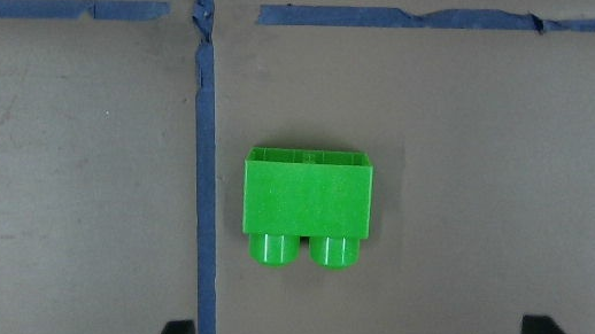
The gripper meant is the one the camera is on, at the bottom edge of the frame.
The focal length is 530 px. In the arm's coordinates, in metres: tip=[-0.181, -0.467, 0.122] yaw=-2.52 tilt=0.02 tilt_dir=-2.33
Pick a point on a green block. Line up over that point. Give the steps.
Green block: pixel (302, 192)
Spot straight below the gripper: (336, 232)
Offset right in the picture ≈ -0.016 m
Offset up in the picture ≈ 0.021 m
Picture right, in the arm's axes = (cos(yaw), sin(yaw)) = (cos(-2.52), sin(-2.52)) = (-0.813, -0.582)
Picture up, in the arm's axes = (-sin(yaw), cos(yaw)) = (0.582, -0.813)
Move = offset right * picture right + offset up * picture up = -0.016 * (-0.813, -0.582) + 0.021 * (0.582, -0.813) = (0.025, -0.008) m
New position = tip + move = (-0.181, -0.467) + (0.025, -0.008) = (-0.156, -0.475) m
Distance to move = sqrt(0.025^2 + (-0.008)^2) = 0.026 m
Lined up already (within 0.02 m)? 0.026 >= 0.02, so no
